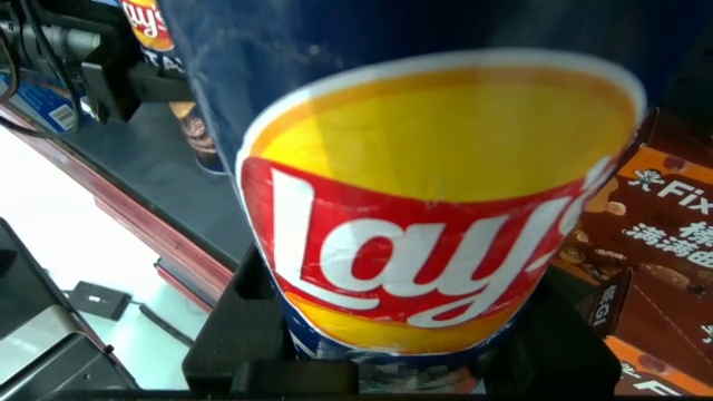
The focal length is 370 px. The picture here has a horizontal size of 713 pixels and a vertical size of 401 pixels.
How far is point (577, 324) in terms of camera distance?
0.078 meters

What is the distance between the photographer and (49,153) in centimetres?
47.0

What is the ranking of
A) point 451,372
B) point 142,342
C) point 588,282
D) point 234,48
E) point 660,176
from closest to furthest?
1. point 234,48
2. point 451,372
3. point 660,176
4. point 588,282
5. point 142,342

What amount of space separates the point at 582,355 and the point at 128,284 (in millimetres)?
1475

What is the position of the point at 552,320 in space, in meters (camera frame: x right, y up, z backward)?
(0.043, -0.027, -0.079)

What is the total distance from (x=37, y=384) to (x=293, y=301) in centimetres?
48.5

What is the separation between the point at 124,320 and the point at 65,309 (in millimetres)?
934

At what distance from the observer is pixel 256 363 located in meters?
0.069

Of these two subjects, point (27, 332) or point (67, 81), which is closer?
point (67, 81)

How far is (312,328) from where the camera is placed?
0.071 metres

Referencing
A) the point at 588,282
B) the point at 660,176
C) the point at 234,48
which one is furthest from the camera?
the point at 588,282

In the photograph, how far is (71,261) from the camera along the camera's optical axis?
131.9 centimetres

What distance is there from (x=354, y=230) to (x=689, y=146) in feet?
0.749

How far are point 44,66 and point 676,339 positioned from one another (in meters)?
0.406

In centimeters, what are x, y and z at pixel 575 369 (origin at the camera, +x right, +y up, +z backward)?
(4.3, -3.3, -7.0)

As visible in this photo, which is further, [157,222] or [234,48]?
[157,222]

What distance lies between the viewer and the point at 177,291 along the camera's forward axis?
1.227m

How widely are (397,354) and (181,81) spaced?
0.249m

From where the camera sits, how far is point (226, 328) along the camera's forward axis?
7.8 cm

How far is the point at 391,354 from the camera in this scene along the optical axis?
0.235 feet

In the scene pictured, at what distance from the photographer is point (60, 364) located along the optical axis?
39.3cm

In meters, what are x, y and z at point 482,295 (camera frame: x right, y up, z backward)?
(0.022, -0.016, -0.062)
